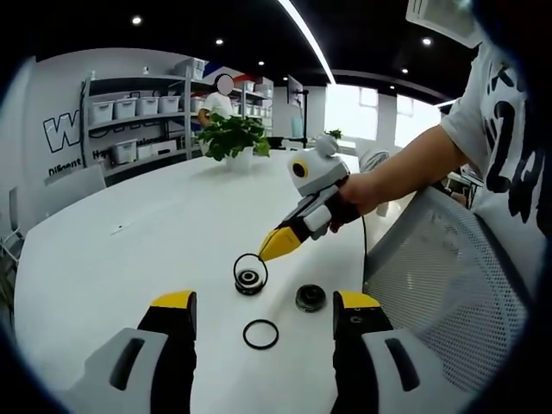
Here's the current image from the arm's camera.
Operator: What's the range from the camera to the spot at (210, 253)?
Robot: 0.337m
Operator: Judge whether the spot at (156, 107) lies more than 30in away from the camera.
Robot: Yes
